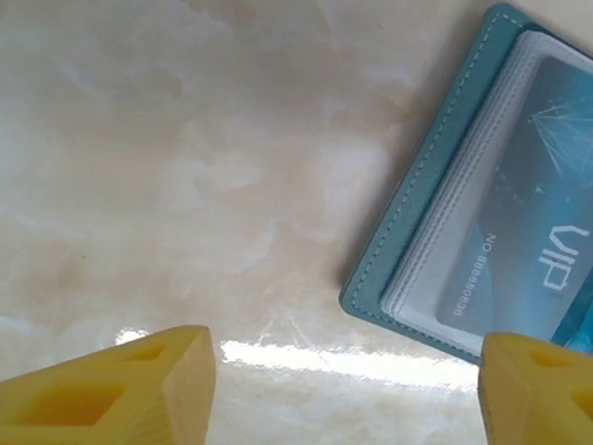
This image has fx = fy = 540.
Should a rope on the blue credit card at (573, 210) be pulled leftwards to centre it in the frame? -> yes
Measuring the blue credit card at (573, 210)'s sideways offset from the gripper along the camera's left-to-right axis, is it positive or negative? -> positive
